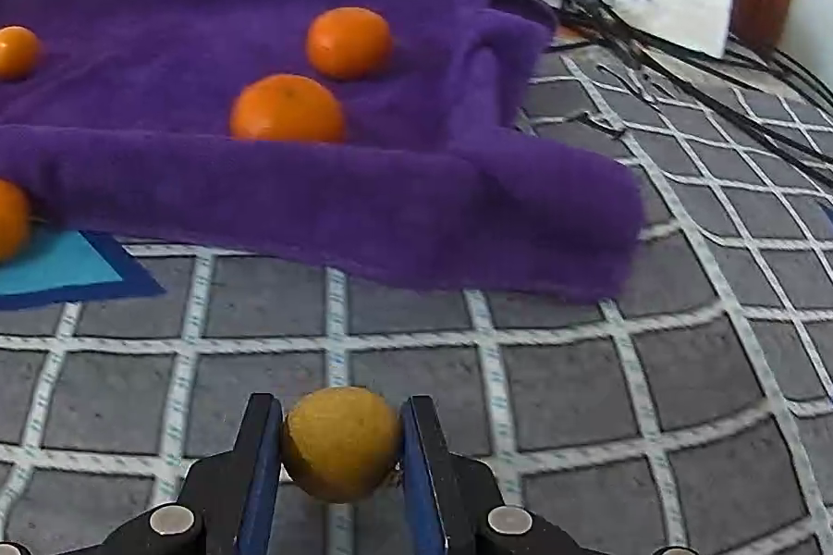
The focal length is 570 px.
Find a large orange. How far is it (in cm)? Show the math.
Location: (280, 106)
Opposite edges: (234, 105), (341, 109)
Apparent size = √((341 - 234)² + (109 - 105)²) = 107 px
Actual size ≈ 3.8 cm
Distance from the camera = focal length × actual size / apparent size = 570 × 3.8 / 107 = 20.2 cm
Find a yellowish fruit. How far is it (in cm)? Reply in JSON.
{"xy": [341, 437], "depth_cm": 10.2}
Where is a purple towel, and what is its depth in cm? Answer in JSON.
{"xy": [434, 194], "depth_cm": 16.0}
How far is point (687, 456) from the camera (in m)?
0.127
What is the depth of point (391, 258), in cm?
17.2
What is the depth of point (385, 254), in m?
0.172
